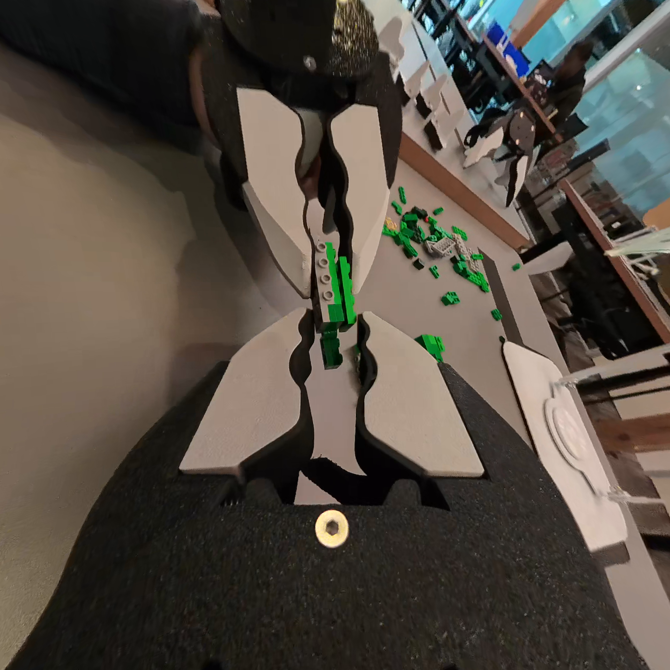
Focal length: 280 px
The depth of the spot at x=323, y=172 is 16.5 centimeters.
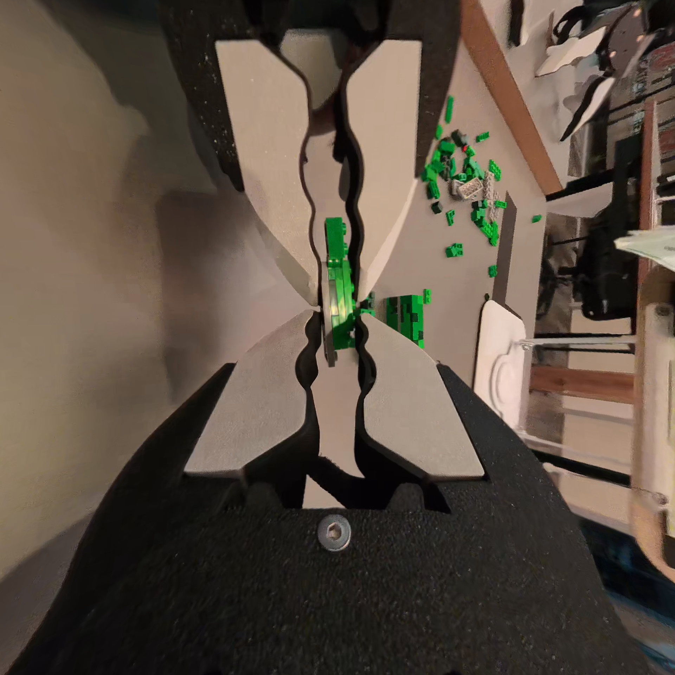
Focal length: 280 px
The depth of the spot at x=41, y=325 is 12.8 centimeters.
